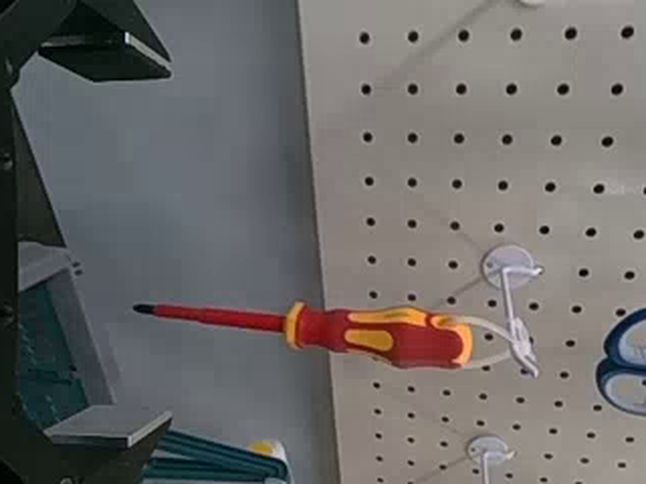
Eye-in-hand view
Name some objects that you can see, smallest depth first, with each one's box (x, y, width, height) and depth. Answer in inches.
- red yellow screwdriver: [133, 302, 339, 67], 8.7 in
- white pegboard hook: [482, 244, 61, 133], 11.6 in
- white pegboard hook: [466, 436, 49, 48], 14.5 in

